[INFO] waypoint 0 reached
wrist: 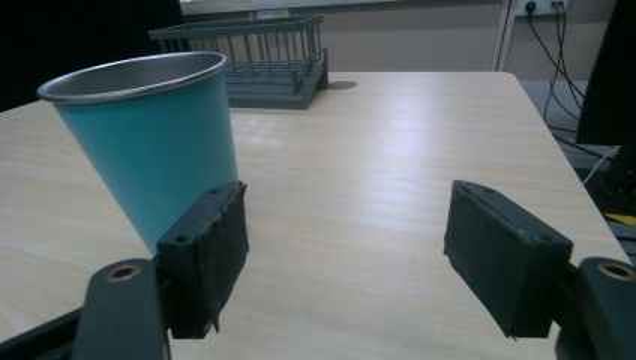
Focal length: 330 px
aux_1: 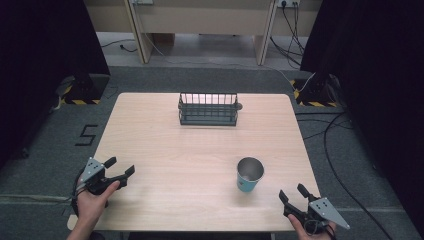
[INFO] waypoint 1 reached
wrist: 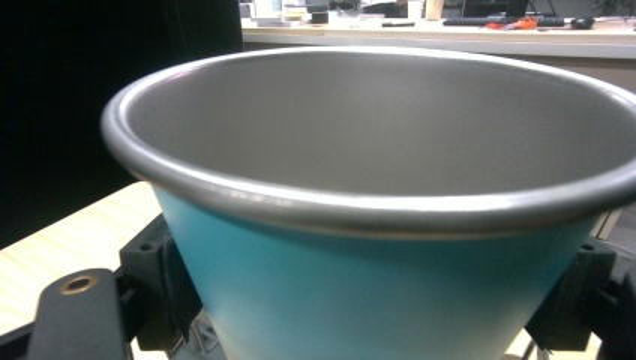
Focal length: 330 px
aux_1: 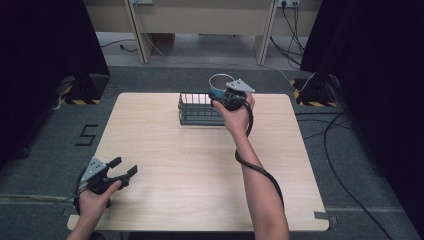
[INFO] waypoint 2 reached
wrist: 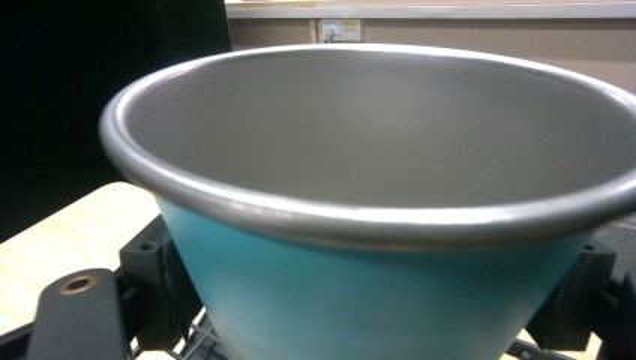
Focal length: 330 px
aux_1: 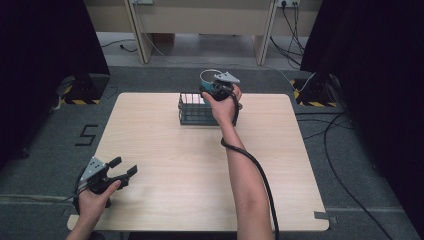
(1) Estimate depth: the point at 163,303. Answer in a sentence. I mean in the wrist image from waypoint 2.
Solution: Its depth is about 0.07 m.
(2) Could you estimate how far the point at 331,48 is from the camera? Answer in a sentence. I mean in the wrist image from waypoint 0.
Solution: That's 1.78 m.
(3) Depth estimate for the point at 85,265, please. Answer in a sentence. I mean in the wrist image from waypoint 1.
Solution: I'd say 0.38 m.
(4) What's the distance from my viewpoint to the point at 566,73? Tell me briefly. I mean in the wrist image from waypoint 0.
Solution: 1.41 m or so.
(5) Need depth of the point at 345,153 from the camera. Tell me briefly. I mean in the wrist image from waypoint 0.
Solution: Roughly 0.33 m.
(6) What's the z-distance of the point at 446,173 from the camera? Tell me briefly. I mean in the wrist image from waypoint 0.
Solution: 0.29 m or so.
